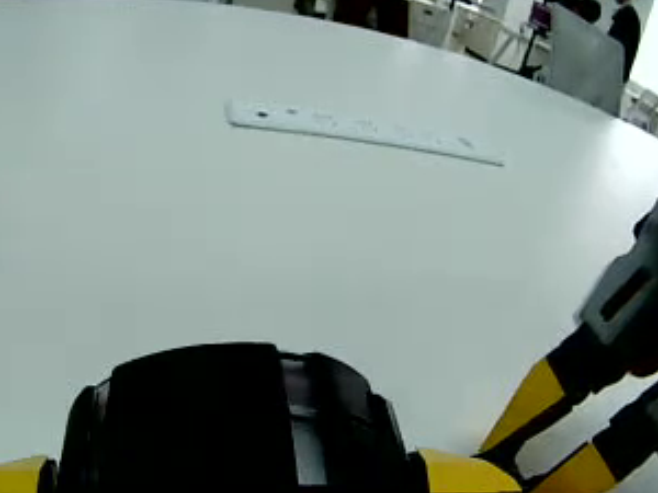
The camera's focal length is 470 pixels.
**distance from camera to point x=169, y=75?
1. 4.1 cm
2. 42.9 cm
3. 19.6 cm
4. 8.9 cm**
2

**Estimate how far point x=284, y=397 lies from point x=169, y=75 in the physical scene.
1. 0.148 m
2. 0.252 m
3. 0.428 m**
3

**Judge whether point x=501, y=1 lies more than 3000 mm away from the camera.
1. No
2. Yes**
2

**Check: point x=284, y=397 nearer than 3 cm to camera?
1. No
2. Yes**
1

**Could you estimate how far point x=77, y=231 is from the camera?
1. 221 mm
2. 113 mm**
1

